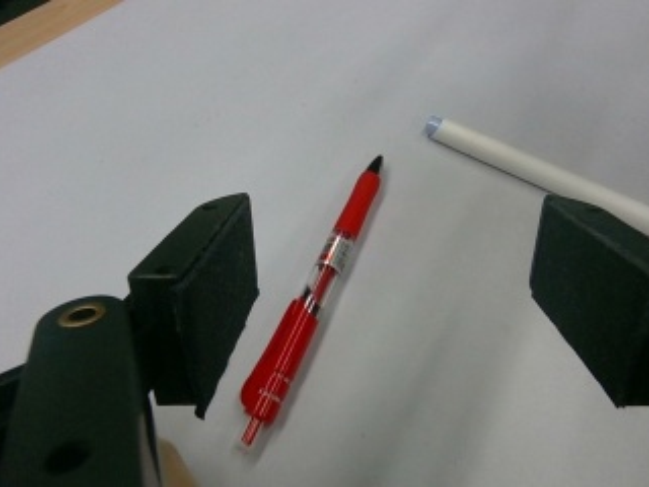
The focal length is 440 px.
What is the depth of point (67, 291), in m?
0.195
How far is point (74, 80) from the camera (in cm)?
28.3
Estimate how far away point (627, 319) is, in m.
0.078
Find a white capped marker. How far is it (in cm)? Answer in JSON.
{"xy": [566, 181], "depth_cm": 21.0}
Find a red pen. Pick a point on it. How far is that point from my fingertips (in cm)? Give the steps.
Where the fingertips would meet: pixel (381, 224), depth ≈ 10.8 cm
Red pen: pixel (323, 281), depth ≈ 18.4 cm
Forward = object depth − fingertip depth = 18.4 − 10.8 = 7.6 cm
Right of the fingertips ≈ -2.1 cm
Down from the fingertips ≈ 2.0 cm
Distance = √(forward² + right² + down²) = √(7.6² + (-2.1)² + 2.0²) = 8.1 cm
